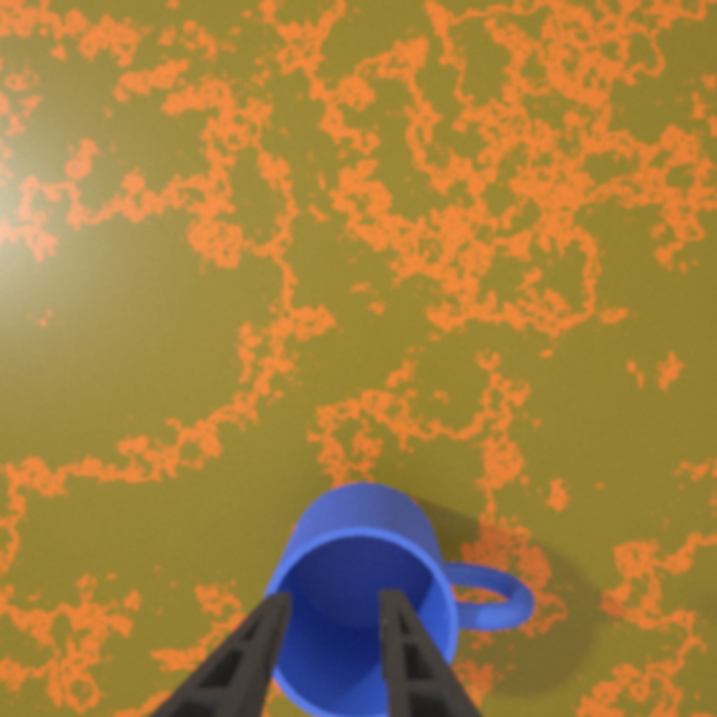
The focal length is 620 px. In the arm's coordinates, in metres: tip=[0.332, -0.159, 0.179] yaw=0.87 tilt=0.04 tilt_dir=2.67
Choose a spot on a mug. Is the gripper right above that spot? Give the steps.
Mug: pixel (348, 598)
Going straight down, the gripper lands at: (358, 463)
Gap right in the picture ≈ -0.005 m
Gap up in the picture ≈ -0.065 m
Picture right, in the arm's axes = (cos(yaw), sin(yaw)) = (cos(0.87), sin(0.87)) = (0.645, 0.764)
Picture up, in the arm's axes = (-sin(yaw), cos(yaw)) = (-0.764, 0.645)
Move = gap right × picture right + gap up × picture up = -0.005 × (0.645, 0.764) + (-0.065) × (-0.764, 0.645) = (0.046, -0.046) m
Goal = tip + move = (0.332, -0.159) + (0.046, -0.046) = (0.378, -0.205) m
Length of the move = √(0.046² + (-0.046)²) = 0.065 m
Lined up (within 0.02 m)? 0.065 ≥ 0.02, so no
